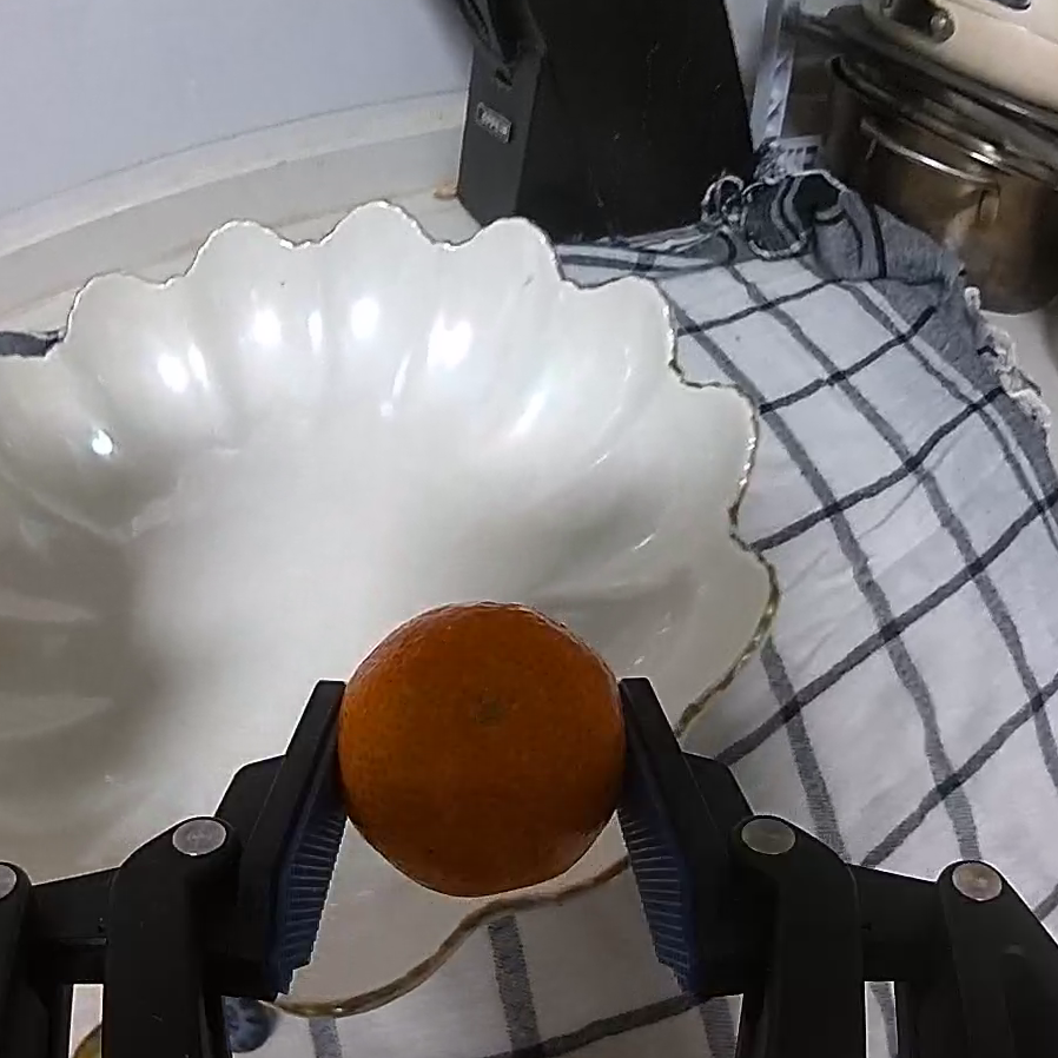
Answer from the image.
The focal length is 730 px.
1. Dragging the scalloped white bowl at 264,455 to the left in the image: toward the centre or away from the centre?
away from the centre
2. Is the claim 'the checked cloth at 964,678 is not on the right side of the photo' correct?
no
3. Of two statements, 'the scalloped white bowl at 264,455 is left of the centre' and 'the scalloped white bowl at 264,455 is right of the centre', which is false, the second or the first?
the second
